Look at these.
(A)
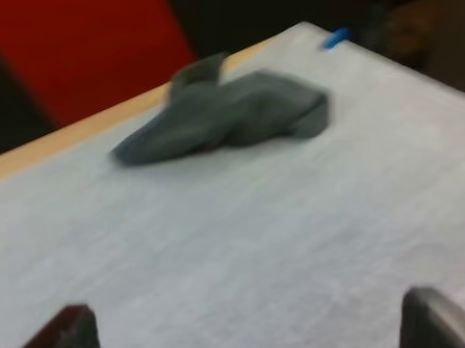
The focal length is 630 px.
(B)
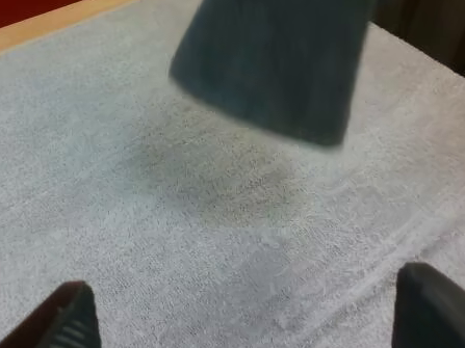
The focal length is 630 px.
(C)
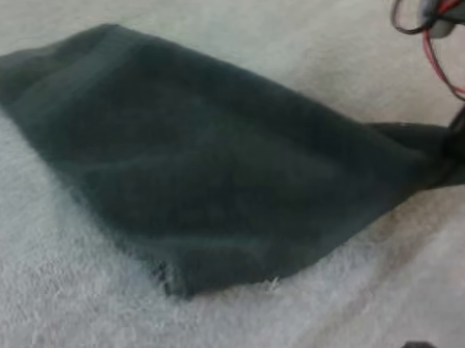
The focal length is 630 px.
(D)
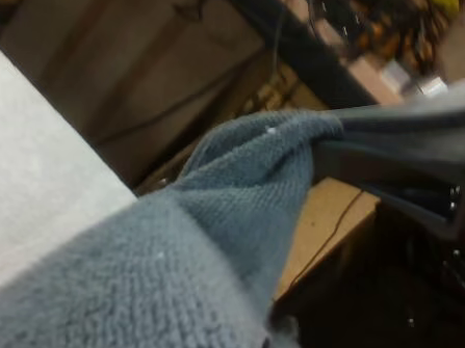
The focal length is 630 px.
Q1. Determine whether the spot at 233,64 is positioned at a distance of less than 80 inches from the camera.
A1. Yes

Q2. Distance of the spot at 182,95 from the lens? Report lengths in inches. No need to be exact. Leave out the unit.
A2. 46

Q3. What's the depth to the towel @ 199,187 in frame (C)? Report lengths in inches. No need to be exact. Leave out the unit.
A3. 16

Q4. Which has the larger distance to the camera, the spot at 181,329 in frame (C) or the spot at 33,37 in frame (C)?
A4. spot at 33,37 in frame (C)

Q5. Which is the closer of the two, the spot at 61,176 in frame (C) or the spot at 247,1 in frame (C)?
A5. spot at 61,176 in frame (C)

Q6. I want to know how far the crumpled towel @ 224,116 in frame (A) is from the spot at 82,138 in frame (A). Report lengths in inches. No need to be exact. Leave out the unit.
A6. 7

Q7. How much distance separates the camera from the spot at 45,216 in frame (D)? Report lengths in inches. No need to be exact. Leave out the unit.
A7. 22

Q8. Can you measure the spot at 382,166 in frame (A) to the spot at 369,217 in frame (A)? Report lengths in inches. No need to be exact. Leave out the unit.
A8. 3

